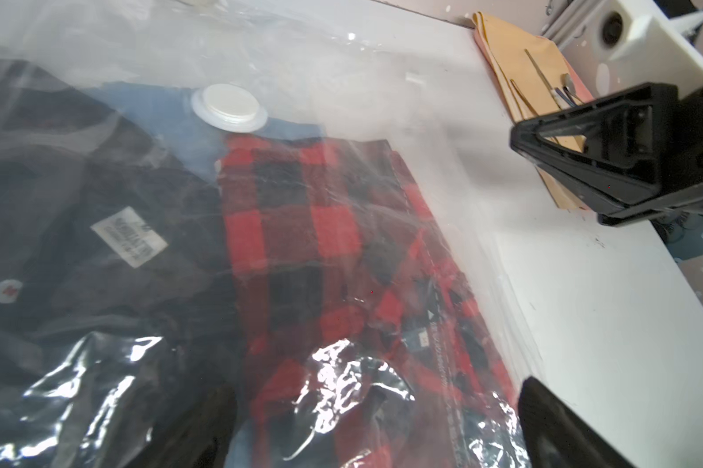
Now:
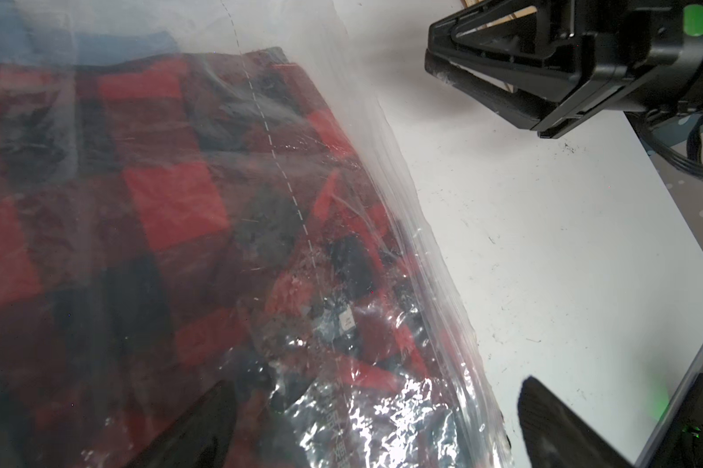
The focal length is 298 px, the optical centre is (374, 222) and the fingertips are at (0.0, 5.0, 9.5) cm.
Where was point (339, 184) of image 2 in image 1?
[425, 237]
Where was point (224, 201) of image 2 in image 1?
[357, 234]
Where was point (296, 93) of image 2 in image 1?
[397, 171]
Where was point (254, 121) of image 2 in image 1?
[373, 186]
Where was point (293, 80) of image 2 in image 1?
[395, 162]
